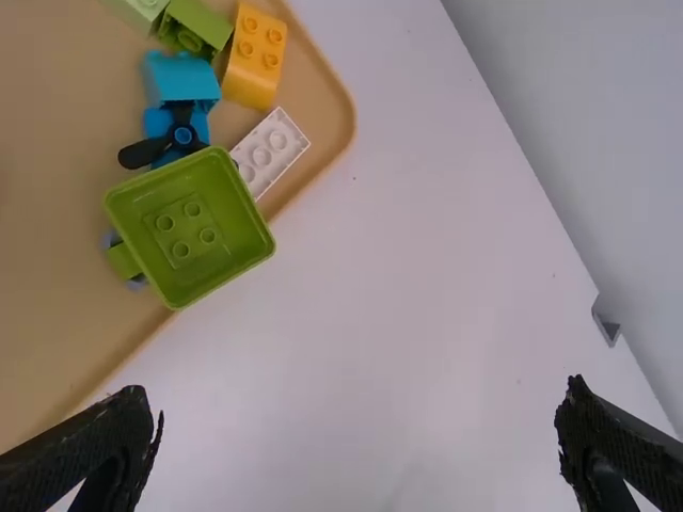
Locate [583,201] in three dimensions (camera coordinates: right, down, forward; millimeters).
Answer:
(251, -64, 446)

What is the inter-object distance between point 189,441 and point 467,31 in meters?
0.41

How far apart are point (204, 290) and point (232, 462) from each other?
0.12 metres

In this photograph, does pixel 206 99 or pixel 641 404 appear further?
pixel 641 404

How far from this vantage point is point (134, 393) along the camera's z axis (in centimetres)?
8.9

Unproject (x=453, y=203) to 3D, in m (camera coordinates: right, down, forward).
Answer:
(0.090, -0.050, 0.369)

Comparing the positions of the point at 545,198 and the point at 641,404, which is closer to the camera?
the point at 545,198

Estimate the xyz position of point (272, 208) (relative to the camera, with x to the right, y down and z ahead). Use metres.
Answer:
(-0.052, -0.034, 0.277)

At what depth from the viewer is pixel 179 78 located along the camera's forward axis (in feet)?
0.73

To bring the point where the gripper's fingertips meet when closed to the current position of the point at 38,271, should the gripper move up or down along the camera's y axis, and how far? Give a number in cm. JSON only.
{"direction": "up", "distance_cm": 2.9}

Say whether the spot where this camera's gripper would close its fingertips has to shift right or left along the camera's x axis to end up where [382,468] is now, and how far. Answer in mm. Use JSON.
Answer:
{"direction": "right", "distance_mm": 24}

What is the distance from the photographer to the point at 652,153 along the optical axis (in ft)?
1.21

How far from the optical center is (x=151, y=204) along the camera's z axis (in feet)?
0.70

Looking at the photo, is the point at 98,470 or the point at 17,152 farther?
the point at 17,152

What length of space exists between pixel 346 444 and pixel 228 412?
0.09m

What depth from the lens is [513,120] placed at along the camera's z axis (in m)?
0.43

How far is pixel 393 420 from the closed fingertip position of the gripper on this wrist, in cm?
25.0

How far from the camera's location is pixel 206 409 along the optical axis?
25.2 cm

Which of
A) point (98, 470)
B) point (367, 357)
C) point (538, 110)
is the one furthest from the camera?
point (538, 110)

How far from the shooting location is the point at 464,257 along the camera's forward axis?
1.229ft

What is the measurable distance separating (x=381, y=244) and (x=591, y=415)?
248 millimetres

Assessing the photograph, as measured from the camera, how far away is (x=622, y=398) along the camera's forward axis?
1.696ft

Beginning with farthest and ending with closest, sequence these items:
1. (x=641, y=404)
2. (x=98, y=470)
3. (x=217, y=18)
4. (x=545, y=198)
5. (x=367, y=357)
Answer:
(x=641, y=404) → (x=545, y=198) → (x=367, y=357) → (x=217, y=18) → (x=98, y=470)

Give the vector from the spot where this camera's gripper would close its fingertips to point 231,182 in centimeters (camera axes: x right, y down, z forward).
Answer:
(-6.4, -7.6, 12.7)

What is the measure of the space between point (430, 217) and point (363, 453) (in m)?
0.20

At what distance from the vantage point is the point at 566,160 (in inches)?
16.76

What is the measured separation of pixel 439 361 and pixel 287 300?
0.490ft
